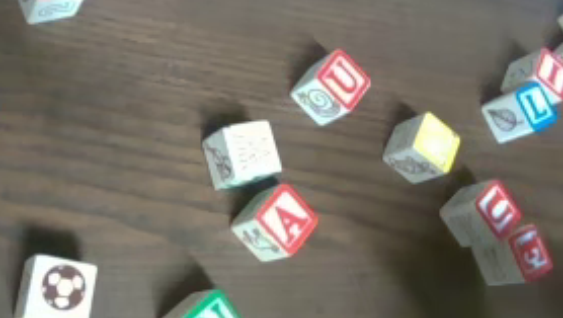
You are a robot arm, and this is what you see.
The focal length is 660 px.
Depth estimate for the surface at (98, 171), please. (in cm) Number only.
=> 34.6
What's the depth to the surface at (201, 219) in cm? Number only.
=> 37.1
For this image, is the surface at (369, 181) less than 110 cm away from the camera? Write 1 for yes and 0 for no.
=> 1
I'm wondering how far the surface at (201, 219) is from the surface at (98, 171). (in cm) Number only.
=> 6.5
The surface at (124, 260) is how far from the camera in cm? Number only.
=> 34.1
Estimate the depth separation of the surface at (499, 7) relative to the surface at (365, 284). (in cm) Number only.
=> 13.8
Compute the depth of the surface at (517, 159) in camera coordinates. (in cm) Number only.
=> 51.9
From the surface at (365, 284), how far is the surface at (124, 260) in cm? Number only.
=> 15.5
